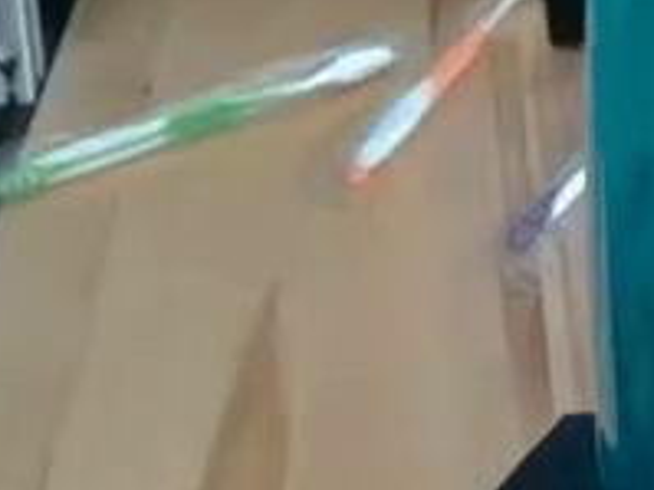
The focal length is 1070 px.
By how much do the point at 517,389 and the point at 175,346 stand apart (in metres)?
0.13

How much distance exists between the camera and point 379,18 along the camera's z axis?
1.805ft

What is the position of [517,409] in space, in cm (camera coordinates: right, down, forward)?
(6.8, 5.9, 37.5)

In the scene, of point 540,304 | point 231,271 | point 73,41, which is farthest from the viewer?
point 73,41

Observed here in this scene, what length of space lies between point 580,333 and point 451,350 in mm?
49

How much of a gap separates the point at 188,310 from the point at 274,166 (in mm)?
83

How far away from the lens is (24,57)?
553mm

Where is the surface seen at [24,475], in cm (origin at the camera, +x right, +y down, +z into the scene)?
(-10.0, 7.9, 40.0)

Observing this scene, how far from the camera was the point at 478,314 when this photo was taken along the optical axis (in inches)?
16.08

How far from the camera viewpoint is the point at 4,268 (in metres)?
0.47

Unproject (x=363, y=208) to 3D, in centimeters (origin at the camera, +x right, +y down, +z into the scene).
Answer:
(1.7, -1.5, 45.9)

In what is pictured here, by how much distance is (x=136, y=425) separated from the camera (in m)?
0.40

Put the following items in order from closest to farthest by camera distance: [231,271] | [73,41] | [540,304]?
[540,304]
[231,271]
[73,41]

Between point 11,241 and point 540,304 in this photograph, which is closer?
point 540,304

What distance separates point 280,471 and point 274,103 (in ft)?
0.65

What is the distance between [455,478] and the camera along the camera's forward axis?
361 mm

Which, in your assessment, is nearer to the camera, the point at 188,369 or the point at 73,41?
the point at 188,369

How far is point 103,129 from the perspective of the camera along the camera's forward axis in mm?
517

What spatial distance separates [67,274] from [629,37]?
0.41 m

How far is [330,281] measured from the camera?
1.423 ft

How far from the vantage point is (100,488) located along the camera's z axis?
0.39 metres

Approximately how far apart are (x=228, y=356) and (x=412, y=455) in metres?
0.09
